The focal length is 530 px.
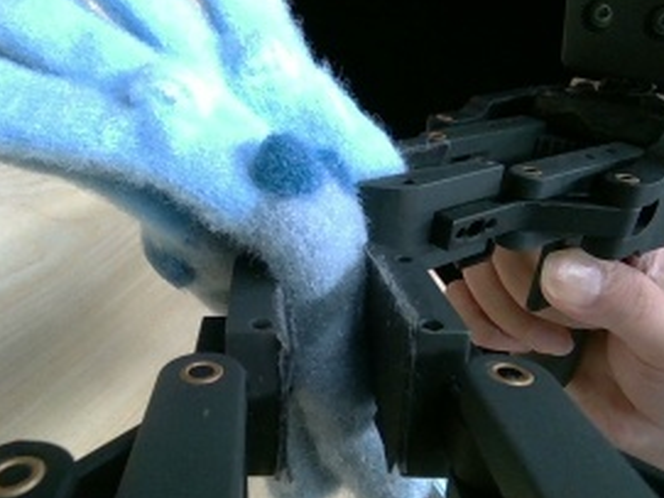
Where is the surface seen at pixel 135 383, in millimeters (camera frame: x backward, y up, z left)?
(-208, -55, 80)

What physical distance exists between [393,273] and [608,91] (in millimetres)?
140

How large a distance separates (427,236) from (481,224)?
0.049ft

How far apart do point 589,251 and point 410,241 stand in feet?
0.177

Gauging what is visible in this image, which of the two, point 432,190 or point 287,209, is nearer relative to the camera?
point 287,209

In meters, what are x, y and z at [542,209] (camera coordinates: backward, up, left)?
(-0.138, 0.010, -0.052)

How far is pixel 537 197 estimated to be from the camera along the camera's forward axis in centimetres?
13.8

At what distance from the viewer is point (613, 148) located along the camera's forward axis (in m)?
0.155

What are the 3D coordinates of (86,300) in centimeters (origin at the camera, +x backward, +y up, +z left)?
(-20.8, -2.1, 10.0)

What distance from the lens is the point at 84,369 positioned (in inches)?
7.59

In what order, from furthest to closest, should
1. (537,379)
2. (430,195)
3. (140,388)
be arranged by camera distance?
(140,388)
(430,195)
(537,379)

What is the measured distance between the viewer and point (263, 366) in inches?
2.62

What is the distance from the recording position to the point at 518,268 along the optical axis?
18.0 cm

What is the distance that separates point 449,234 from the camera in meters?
0.129

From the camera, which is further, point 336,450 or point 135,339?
point 135,339

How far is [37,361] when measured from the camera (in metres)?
0.180

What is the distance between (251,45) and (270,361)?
0.217ft

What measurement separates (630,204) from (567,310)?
0.037m

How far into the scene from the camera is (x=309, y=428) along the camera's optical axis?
82 millimetres

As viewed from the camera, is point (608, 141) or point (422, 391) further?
point (608, 141)

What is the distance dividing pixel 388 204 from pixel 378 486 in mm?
59

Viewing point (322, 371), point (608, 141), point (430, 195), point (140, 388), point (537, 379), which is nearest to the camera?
point (537, 379)

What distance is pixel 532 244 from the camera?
5.66 inches
